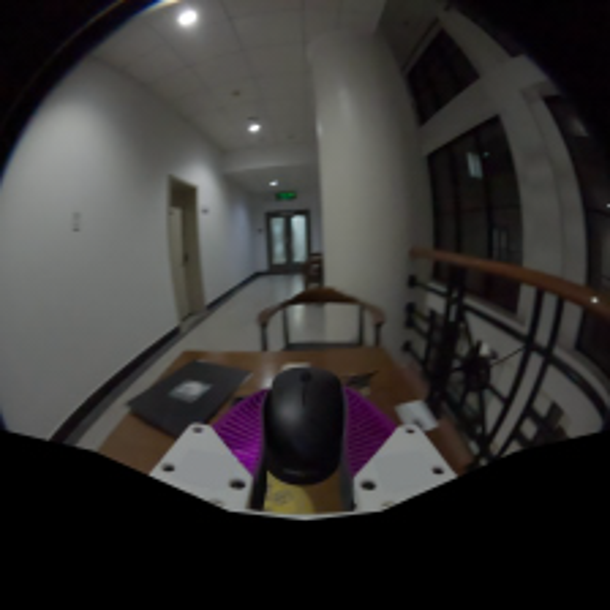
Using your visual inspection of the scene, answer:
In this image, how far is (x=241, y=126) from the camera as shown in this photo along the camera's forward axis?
9.041 feet

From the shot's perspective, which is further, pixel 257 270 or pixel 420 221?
pixel 257 270

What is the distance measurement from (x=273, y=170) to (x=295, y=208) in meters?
2.338

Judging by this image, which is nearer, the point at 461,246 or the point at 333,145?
the point at 333,145

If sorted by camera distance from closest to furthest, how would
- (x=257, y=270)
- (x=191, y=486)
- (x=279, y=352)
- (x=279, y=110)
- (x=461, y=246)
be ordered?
(x=191, y=486)
(x=279, y=352)
(x=279, y=110)
(x=461, y=246)
(x=257, y=270)

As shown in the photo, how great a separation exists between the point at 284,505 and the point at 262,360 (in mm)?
494

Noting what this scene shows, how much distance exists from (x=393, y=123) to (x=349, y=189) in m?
0.628

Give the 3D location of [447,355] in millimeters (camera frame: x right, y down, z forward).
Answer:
(743, 267, 1063)

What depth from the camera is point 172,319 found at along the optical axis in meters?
2.722

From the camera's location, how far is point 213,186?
357.0 centimetres

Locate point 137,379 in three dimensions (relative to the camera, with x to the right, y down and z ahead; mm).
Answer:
(-1567, 707, 1723)

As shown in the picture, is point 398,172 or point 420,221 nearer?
point 398,172

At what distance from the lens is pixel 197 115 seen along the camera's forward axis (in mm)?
2100

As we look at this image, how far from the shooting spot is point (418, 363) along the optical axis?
1.539 m

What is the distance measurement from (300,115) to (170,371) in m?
3.516

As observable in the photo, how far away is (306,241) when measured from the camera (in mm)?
6720

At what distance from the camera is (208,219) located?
359.4 centimetres

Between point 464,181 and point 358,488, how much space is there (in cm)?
547.9

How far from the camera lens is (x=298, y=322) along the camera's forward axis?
337.1 cm

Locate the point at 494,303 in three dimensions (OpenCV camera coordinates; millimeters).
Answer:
(3563, -10, 3431)

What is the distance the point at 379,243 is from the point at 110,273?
2171mm

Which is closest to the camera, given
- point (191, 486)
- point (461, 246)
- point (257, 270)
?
point (191, 486)

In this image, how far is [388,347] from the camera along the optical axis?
164.0 centimetres
